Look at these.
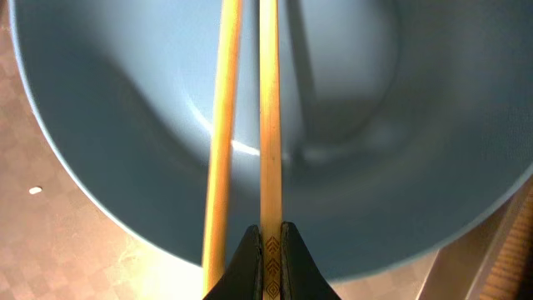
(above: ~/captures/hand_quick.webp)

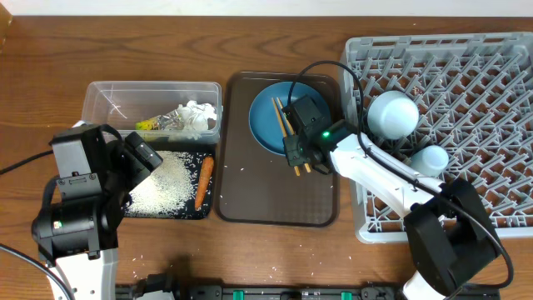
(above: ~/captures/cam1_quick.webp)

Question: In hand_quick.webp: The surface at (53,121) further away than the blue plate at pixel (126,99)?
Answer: Nope.

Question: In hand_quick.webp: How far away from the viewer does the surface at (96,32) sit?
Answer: 0.12 m.

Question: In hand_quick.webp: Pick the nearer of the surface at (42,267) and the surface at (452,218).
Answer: The surface at (452,218).

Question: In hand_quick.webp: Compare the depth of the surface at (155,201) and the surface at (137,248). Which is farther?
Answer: The surface at (137,248).

